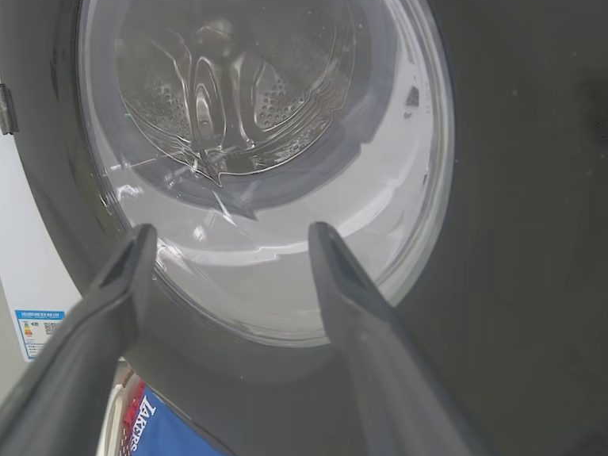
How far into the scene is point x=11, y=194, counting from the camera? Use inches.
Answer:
It's roughly 15.9 in from the lens.
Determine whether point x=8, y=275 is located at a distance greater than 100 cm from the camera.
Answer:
no
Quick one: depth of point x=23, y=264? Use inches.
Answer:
18.0 in.
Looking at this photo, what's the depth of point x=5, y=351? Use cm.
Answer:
Around 59.6 cm.
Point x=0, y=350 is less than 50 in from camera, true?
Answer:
yes
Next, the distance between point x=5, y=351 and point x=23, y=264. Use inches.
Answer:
Straight line: 10.2 in.
